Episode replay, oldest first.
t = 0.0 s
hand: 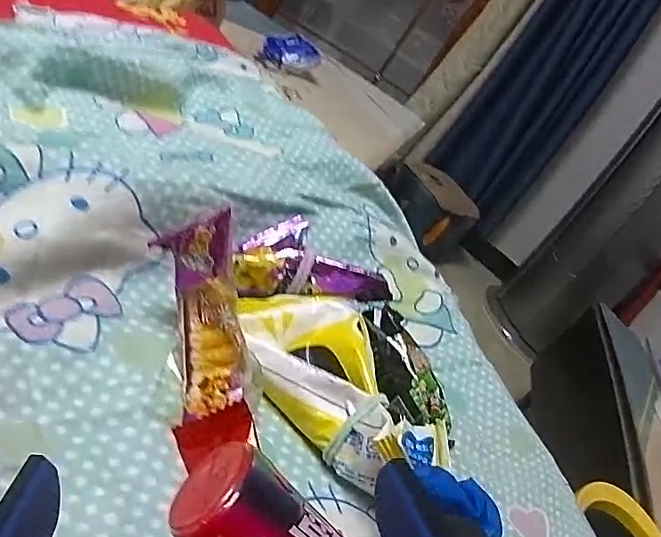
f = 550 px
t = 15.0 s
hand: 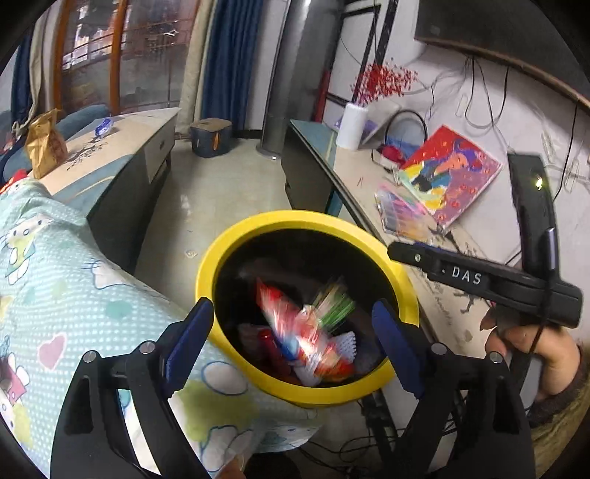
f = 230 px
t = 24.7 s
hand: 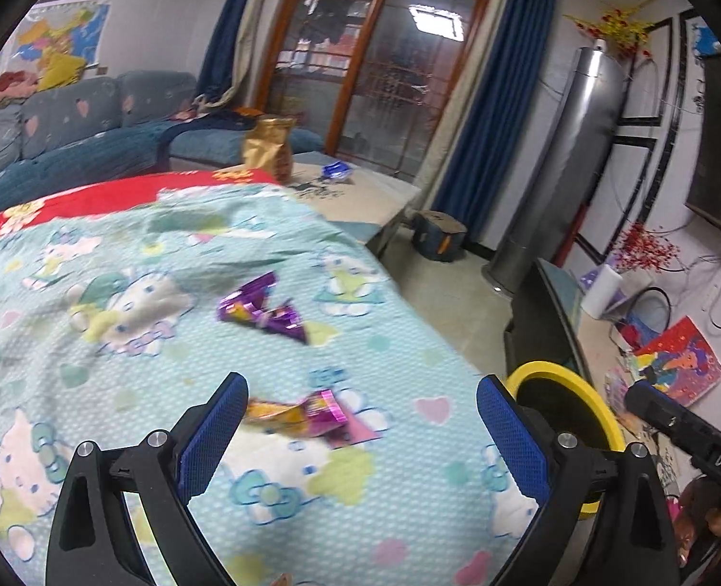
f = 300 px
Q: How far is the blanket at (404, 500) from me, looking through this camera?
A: Around 14.8 cm.
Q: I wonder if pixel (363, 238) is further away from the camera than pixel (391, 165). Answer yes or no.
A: No.
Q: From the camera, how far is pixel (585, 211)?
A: Around 143.4 cm.
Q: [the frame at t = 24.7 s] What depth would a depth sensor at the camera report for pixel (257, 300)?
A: Around 23.3 cm.
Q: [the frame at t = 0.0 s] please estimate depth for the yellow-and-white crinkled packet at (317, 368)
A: Around 20.7 cm.
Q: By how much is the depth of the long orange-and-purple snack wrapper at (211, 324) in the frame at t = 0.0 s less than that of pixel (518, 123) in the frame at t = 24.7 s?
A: 129.6 cm.
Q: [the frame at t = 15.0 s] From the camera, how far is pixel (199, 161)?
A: Around 145.4 cm.
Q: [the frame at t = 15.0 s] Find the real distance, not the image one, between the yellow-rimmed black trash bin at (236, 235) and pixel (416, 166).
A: Around 68.7 cm.
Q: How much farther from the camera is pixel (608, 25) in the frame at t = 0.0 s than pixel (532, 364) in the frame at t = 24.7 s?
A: 127.7 cm.
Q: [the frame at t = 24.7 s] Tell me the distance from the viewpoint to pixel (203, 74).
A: Around 170.0 cm.
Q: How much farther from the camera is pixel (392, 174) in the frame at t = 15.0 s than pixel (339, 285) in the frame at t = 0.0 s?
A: 49.6 cm.
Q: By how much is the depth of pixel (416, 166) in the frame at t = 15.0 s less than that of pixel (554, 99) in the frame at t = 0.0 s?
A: 114.7 cm.
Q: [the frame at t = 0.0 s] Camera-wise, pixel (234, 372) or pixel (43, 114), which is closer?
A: Pixel (234, 372).
